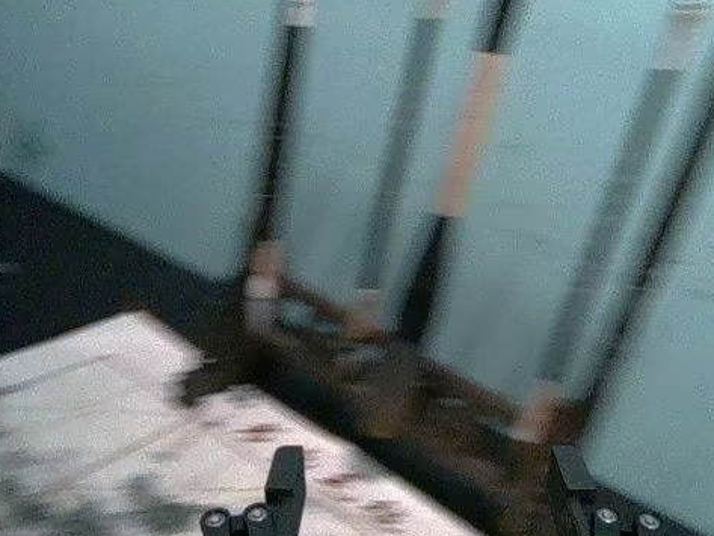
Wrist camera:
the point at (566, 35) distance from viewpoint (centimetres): 38.9
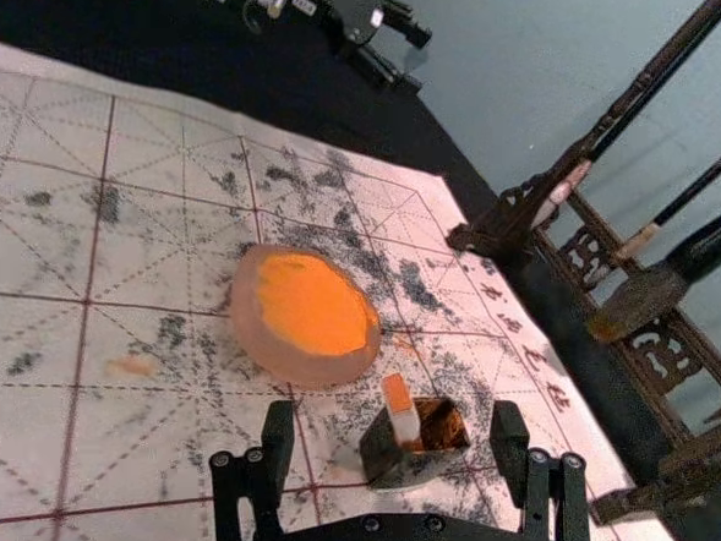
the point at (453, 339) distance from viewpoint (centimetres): 35.3
